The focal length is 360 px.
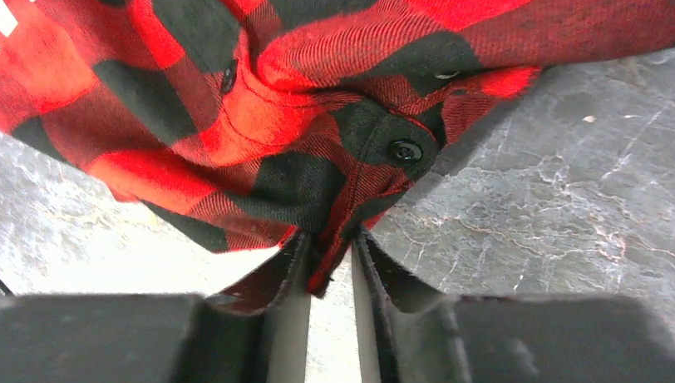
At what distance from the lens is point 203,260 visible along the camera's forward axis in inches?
8.10

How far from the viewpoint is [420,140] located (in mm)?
125

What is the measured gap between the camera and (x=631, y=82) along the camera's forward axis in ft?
0.423

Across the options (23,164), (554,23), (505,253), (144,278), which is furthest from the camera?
(23,164)

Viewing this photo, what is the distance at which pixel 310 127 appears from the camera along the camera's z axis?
0.418ft

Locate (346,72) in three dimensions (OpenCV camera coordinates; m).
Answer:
(0.003, -0.037, 0.113)

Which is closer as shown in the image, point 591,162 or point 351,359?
point 591,162

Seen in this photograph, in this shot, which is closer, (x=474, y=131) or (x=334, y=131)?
(x=334, y=131)

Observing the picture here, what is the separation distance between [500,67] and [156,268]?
21.2 centimetres

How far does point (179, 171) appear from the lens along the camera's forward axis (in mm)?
138

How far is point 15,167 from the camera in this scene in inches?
10.12

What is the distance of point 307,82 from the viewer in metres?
0.117

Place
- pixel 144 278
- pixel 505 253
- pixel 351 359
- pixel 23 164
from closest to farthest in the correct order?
1. pixel 505 253
2. pixel 351 359
3. pixel 144 278
4. pixel 23 164

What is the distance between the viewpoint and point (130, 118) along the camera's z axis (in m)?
0.144

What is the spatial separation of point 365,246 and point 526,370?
0.082 metres

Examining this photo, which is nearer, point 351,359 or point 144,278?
point 351,359

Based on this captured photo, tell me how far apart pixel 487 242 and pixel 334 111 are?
0.280 ft

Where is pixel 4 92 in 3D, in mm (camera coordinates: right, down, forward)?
(-141, -42, 150)

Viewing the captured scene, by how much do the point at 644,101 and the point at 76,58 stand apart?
0.216 meters

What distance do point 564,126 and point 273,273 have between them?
122mm

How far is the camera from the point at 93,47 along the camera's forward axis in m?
0.137

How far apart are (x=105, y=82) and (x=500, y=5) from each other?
14.3 centimetres

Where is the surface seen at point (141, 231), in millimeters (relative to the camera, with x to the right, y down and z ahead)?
(-121, 25, 220)
